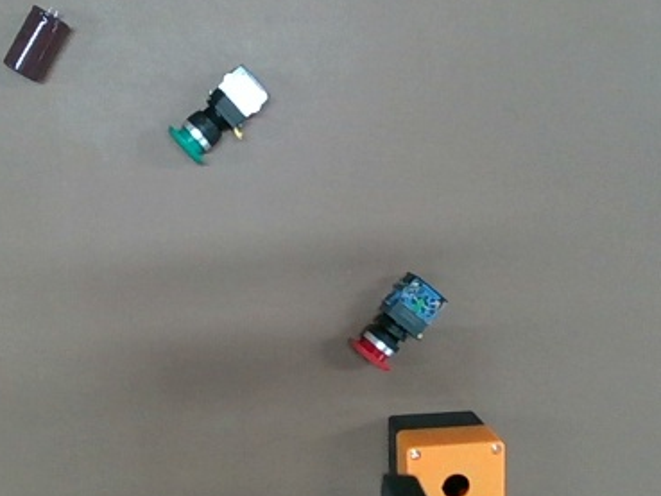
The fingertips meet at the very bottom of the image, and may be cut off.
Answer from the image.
> In which lateral direction, left or right, does the orange box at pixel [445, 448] sit relative to the gripper? Tell me briefly.
Easy: right.
> How far is the orange box in front of your fingers, counting only the direction they point, in centimeters? Tell me briefly.
35.9 cm from the fingertips.
